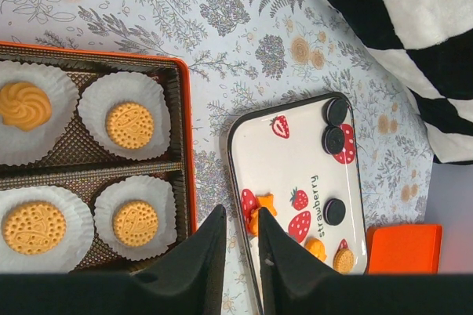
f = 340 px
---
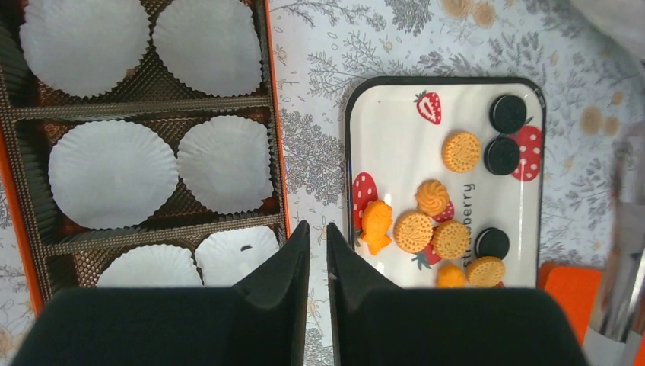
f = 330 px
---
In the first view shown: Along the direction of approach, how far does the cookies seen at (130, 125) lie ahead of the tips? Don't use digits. Seventeen centimetres
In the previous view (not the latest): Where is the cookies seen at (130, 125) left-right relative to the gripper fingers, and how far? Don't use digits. Left twelve centimetres
